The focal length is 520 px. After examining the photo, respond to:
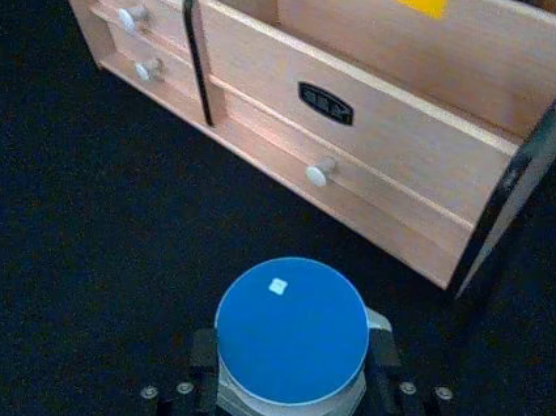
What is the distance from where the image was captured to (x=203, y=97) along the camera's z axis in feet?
0.932

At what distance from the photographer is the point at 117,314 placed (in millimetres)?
248

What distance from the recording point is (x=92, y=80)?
34.6 centimetres

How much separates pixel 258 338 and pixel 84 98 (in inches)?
9.73

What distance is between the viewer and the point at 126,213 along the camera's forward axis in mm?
281

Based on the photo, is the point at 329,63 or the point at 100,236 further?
the point at 100,236

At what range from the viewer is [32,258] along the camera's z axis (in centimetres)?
26.8

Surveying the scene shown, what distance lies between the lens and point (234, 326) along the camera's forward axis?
0.506ft

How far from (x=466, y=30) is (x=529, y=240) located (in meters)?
0.109

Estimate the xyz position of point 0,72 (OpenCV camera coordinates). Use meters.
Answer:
(-0.197, -0.096, 0.357)

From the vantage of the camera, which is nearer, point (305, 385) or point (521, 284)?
point (305, 385)

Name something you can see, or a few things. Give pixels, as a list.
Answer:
- watermelon frost (293, 329)

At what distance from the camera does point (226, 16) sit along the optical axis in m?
0.233

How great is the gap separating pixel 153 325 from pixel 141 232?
54 mm

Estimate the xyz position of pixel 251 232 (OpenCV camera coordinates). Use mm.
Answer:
(-14, 12, 271)

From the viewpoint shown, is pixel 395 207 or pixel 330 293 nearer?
pixel 330 293

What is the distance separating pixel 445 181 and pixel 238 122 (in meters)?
0.138

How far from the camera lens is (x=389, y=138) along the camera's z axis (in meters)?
0.213
